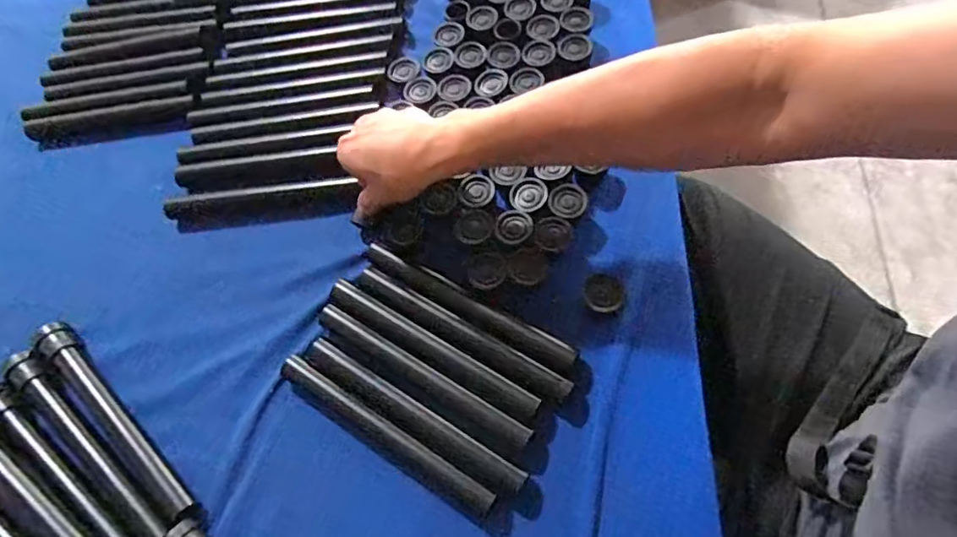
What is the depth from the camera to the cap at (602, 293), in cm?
47.6
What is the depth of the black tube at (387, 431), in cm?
46.7
